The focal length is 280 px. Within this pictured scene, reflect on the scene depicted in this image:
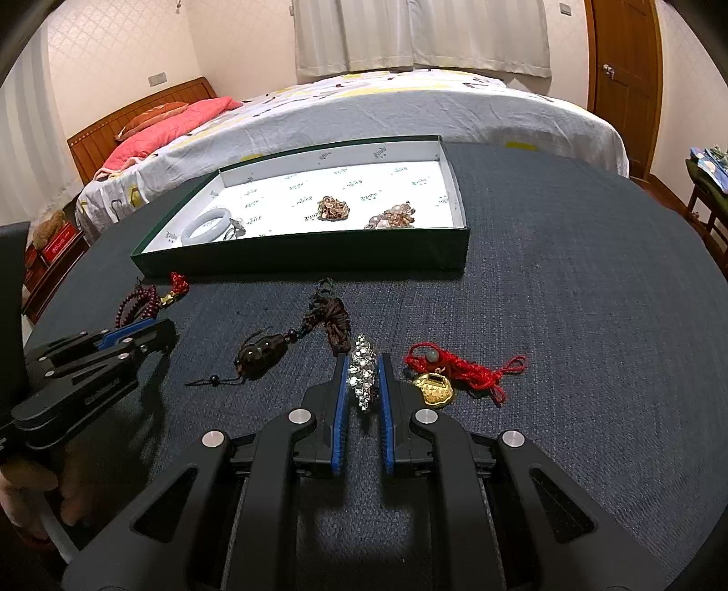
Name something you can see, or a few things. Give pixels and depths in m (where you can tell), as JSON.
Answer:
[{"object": "long rhinestone brooch", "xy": [363, 373], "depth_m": 0.122}, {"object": "cord", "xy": [334, 317]}]

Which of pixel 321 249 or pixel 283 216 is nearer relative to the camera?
pixel 321 249

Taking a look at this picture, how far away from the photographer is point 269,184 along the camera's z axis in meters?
0.345

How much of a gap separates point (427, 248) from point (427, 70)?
1.740 metres

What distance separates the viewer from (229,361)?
160 millimetres

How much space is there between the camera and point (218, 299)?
202 mm

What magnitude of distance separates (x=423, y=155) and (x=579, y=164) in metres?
0.297

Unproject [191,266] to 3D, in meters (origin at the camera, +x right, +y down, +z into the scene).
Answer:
(-0.155, -0.024, 0.218)

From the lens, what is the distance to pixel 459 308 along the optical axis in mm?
163

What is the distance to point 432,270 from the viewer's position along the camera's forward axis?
0.188 m

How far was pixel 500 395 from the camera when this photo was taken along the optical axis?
0.395ft

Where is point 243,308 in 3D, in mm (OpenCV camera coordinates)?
(-88, 11, 191)

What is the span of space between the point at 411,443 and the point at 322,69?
6.708 feet

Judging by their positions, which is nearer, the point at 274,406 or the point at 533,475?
the point at 533,475

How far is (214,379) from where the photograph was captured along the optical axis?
14.8 centimetres

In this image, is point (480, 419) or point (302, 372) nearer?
point (480, 419)

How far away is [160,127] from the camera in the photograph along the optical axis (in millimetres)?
926

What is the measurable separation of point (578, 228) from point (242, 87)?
2.354 meters
